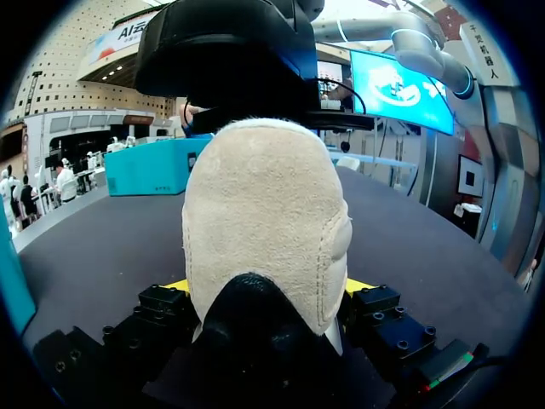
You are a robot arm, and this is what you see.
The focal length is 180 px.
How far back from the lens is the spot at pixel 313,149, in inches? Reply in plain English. From the viewpoint of this photo, the spot at pixel 313,149 is 2.5 inches away.
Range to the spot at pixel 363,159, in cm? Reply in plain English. Looking through the camera, the spot at pixel 363,159 is about 198.4 centimetres away.
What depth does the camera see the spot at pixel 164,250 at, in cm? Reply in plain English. Looking through the camera, the spot at pixel 164,250 is about 18.8 centimetres away.
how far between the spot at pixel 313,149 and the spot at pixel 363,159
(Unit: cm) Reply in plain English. A straight line from the spot at pixel 313,149 to the spot at pixel 363,159 would be 230.9 centimetres long.
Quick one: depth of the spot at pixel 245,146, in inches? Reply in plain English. From the lens, the spot at pixel 245,146 is about 2.4 inches away.
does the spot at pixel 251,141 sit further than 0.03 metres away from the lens yes
